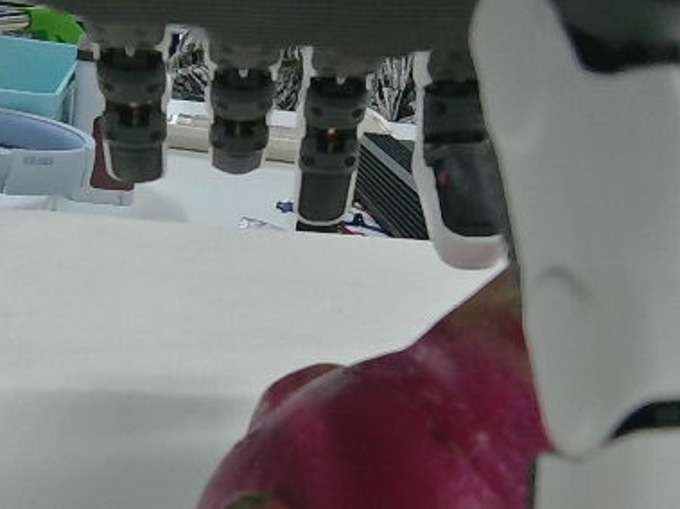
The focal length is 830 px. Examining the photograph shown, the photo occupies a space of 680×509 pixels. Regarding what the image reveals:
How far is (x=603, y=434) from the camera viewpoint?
0.072 meters

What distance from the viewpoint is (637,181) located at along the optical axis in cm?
7.1

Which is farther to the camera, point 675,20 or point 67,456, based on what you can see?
point 67,456

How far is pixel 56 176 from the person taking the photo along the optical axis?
0.490 m

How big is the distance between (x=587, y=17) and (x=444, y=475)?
83 millimetres

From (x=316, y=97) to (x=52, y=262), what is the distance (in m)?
0.248

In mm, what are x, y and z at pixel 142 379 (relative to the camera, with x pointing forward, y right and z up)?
(317, -77, -49)

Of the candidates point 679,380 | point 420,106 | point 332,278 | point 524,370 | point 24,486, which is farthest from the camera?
point 332,278

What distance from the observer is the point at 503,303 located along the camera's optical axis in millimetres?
156

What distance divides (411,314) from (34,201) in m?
0.245

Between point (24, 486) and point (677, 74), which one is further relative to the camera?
point (24, 486)

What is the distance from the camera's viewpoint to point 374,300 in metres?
0.428

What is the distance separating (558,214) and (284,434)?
8.9 centimetres

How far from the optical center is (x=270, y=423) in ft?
0.519

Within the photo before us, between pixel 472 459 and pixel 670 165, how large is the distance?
0.251 feet

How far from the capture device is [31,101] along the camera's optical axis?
0.613 meters

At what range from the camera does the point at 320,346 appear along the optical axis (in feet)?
1.216

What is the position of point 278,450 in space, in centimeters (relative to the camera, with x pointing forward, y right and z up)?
(14.8, -1.1, -3.5)

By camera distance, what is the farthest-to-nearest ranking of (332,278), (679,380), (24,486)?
(332,278), (24,486), (679,380)

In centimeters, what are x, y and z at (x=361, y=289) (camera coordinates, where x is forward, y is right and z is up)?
(43.7, 1.1, -1.8)

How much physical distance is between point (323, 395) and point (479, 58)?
8.7 centimetres

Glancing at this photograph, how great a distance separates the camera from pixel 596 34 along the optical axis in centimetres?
7.2

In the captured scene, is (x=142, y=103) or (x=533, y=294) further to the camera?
(x=142, y=103)
